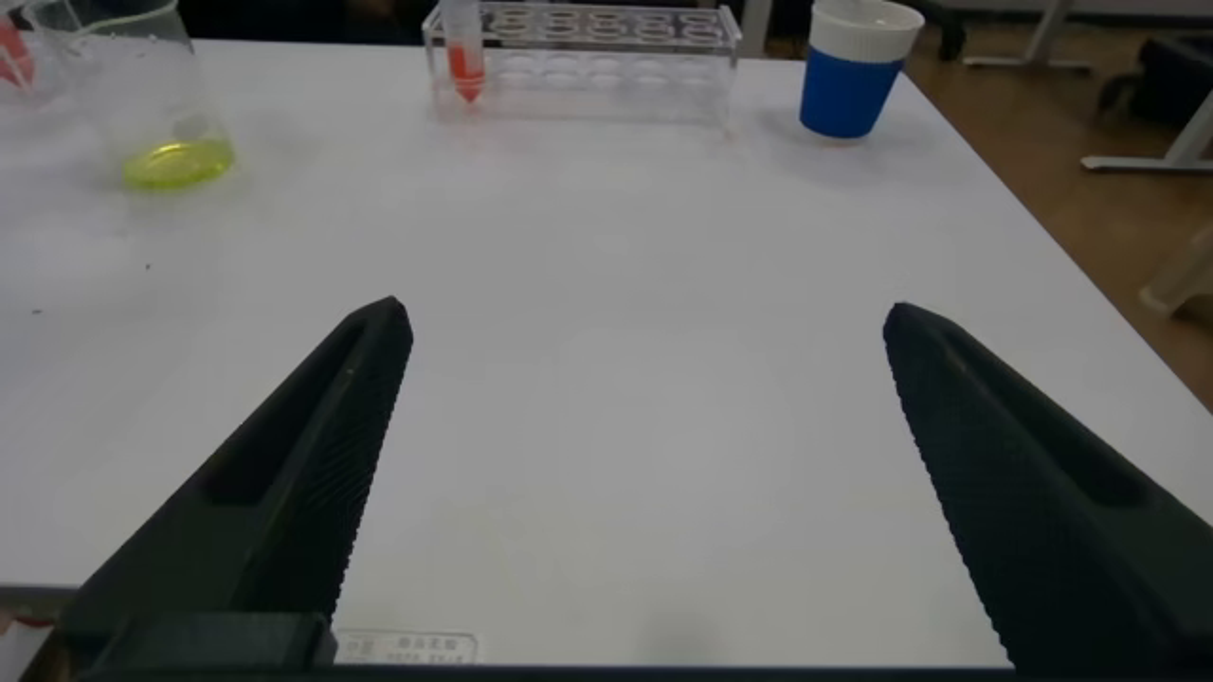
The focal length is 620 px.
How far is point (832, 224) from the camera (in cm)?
41.1
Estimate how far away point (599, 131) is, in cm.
49.8
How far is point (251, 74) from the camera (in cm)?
56.2
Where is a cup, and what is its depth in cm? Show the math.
Position in the image: (865, 29)
Edge pixels: (808, 62), (896, 74)
Size in pixels = √((896 - 808)² + (74 - 62)²) = 89 px
Actual size ≈ 6.3 cm
Depth = focal length × actual size / size in pixels = 620 × 6.3 / 89 = 43.9 cm
